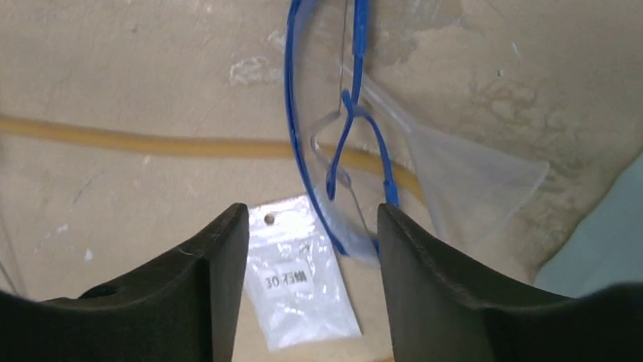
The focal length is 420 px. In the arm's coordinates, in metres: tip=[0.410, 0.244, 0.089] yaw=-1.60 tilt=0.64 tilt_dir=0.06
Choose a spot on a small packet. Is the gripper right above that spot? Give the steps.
Small packet: pixel (293, 282)
Going straight down, the gripper lands at: (323, 159)
Error right in the image ≈ -0.018 m
Error up in the image ≈ -0.074 m
Image right, in the arm's axes = (cos(yaw), sin(yaw)) = (cos(-1.60), sin(-1.60)) = (-0.029, -1.000)
Image up, in the arm's axes = (-sin(yaw), cos(yaw)) = (1.000, -0.029)
Move = error right × image right + error up × image up = -0.018 × (-0.029, -1.000) + (-0.074) × (1.000, -0.029) = (-0.073, 0.020) m
New position = tip + move = (0.410, 0.244) + (-0.073, 0.020) = (0.337, 0.264) m
Length of the move = √((-0.073)² + 0.020²) = 0.076 m
Lined up (within 0.02 m)? 0.076 ≥ 0.02, so no
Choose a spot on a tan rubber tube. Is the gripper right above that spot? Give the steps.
Tan rubber tube: pixel (225, 148)
Going straight down, the gripper lands at: (323, 159)
Error right in the image ≈ -0.053 m
Error up in the image ≈ 0.004 m
Image right, in the arm's axes = (cos(yaw), sin(yaw)) = (cos(-1.60), sin(-1.60)) = (-0.029, -1.000)
Image up, in the arm's axes = (-sin(yaw), cos(yaw)) = (1.000, -0.029)
Move = error right × image right + error up × image up = -0.053 × (-0.029, -1.000) + 0.004 × (1.000, -0.029) = (0.006, 0.053) m
New position = tip + move = (0.410, 0.244) + (0.006, 0.053) = (0.416, 0.297) m
Length of the move = √(0.006² + 0.053²) = 0.053 m
Lined up (within 0.02 m)? 0.053 ≥ 0.02, so no
